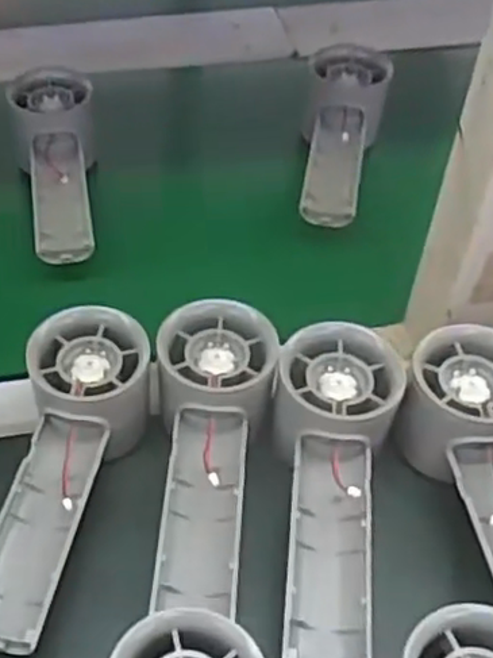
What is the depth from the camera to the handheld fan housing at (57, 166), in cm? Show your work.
Opposite edges: (48, 68), (57, 265)
Physical size parallel to the image plane ≈ 12.9 cm
Size in the image = √((57 − 48)² + (265 − 68)²) = 197 px
Focal length ≈ 830 px
Distance from the camera = focal length × physical size ÷ size in the image = 830 × 12.9 ÷ 197 = 54.4 cm
